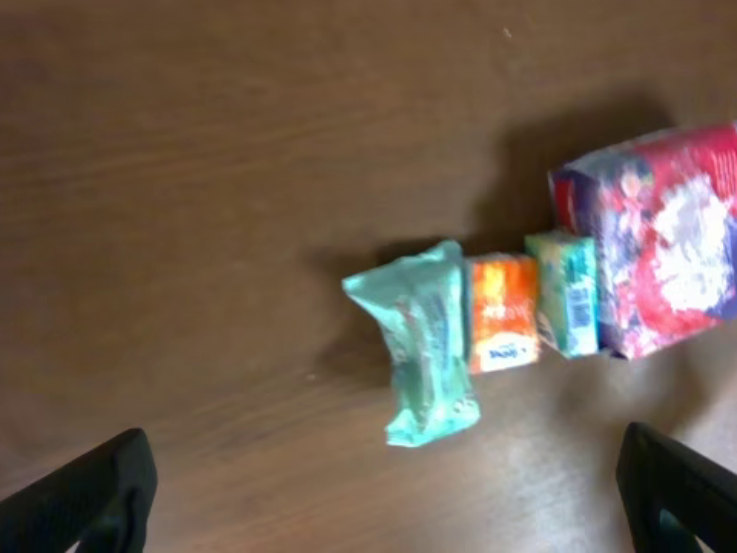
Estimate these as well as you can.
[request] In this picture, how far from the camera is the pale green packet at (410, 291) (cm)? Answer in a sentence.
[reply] The camera sees the pale green packet at (410, 291) at a depth of 30.3 cm.
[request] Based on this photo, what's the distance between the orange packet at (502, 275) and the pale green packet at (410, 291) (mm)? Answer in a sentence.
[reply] The straight-line distance between the orange packet at (502, 275) and the pale green packet at (410, 291) is 64 mm.
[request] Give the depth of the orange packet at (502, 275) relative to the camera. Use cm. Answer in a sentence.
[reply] The orange packet at (502, 275) is at a depth of 32.3 cm.
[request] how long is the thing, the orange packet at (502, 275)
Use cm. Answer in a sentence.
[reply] In real life, the orange packet at (502, 275) is about 7.6 cm long.
